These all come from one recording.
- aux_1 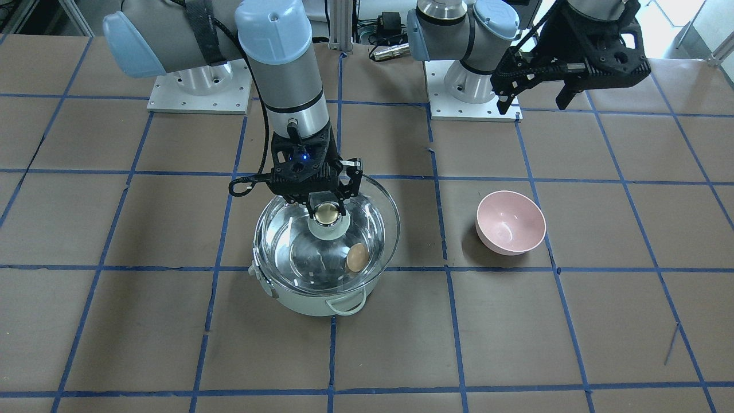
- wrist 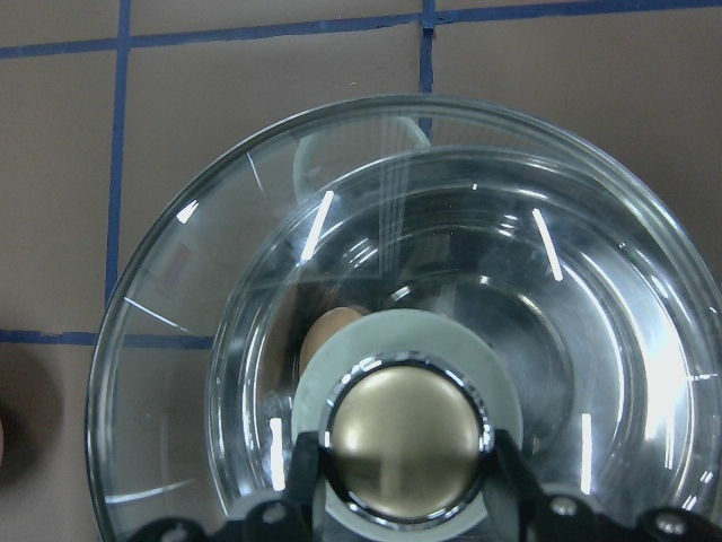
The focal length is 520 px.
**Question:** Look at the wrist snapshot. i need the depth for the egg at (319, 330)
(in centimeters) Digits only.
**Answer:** 27.2

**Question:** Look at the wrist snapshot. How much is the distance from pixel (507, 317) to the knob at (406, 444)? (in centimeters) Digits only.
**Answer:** 14.8

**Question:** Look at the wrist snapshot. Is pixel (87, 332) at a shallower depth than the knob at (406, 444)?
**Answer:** nope

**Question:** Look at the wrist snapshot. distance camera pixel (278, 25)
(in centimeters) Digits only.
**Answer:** 39.0

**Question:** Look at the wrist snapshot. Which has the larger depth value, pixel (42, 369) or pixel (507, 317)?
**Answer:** pixel (42, 369)

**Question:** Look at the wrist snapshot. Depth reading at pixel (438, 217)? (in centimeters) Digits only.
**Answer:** 25.0

